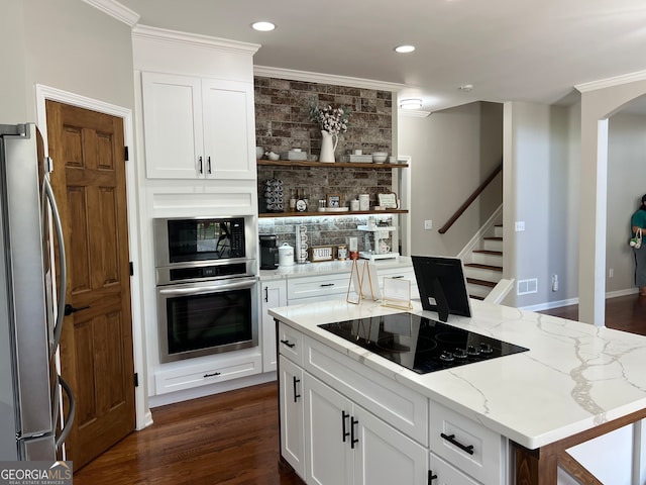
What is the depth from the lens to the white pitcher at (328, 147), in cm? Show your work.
Edge pixels: (327, 131), (324, 163)
Physical size across the line of sight ≈ 30.2 cm
Size in the image = √((327 - 324)² + (163 - 131)²) = 32 px
Focal length ≈ 480 px
Depth = focal length × physical size / size in the image = 480 × 30.2 / 32 = 453.0 cm
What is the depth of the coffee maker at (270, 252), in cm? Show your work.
Edge pixels: (268, 234), (270, 269)
Physical size across the line of sight ≈ 31.5 cm
Size in the image = √((270 - 268)² + (269 - 234)²) = 35 px
Depth = focal length × physical size / size in the image = 480 × 31.5 / 35 = 432.0 cm
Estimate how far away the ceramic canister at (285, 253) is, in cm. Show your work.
Edge pixels: (286, 242), (286, 266)
Physical size across the line of sight ≈ 22.3 cm
Size in the image = 266 - 242 = 24 px
Depth = focal length × physical size / size in the image = 480 × 22.3 / 24 = 446.0 cm
